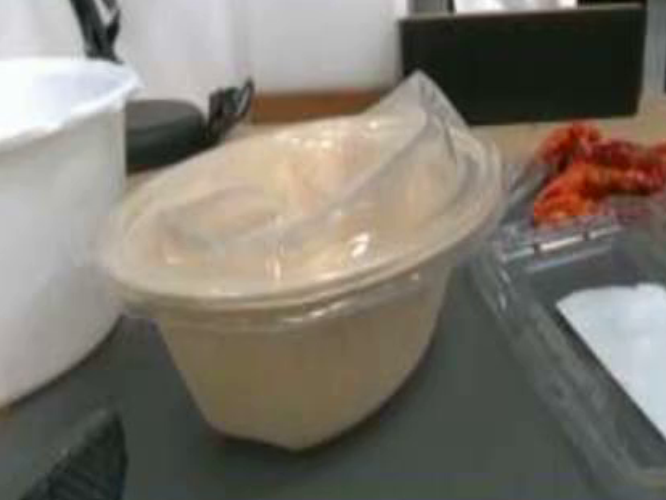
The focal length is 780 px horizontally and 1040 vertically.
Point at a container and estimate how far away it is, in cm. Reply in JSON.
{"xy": [291, 256], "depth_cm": 25.5}
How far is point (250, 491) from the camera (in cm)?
29.3
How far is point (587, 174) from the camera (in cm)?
50.4
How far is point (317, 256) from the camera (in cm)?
25.9
